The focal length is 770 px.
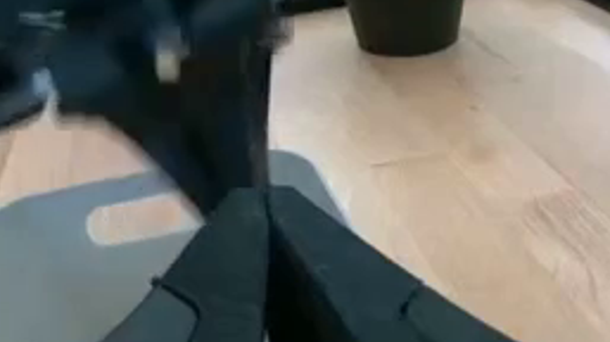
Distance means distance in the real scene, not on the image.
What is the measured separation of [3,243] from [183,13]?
150 millimetres

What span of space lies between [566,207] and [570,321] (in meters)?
0.090

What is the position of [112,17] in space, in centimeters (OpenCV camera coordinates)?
(-5.4, -4.3, 20.9)

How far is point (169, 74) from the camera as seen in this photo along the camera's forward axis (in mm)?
224

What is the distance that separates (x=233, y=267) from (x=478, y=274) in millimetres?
316

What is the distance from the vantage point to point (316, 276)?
0.256 ft

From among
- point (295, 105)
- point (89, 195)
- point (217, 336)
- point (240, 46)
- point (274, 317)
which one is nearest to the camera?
point (217, 336)

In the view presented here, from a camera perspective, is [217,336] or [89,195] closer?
[217,336]

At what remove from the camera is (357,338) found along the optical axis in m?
0.067

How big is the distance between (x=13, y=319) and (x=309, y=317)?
0.870 ft

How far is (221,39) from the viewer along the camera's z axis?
8.59 inches

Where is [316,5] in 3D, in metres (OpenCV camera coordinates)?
(0.010, -0.163, 0.756)

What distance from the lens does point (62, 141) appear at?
0.545 meters

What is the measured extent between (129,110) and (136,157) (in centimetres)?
29.9

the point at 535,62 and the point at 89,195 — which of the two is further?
the point at 535,62

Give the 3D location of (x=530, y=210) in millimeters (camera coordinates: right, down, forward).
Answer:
(114, 19, 424)

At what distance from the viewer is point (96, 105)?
22.1 centimetres

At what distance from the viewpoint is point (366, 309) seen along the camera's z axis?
71 millimetres

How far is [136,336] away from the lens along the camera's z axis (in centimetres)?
6.3

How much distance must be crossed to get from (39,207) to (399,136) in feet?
0.849

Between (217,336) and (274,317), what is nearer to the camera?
(217,336)

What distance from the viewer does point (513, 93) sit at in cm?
55.2

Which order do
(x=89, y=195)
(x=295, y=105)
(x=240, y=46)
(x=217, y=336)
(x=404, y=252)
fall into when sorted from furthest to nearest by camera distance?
(x=295, y=105)
(x=404, y=252)
(x=89, y=195)
(x=240, y=46)
(x=217, y=336)
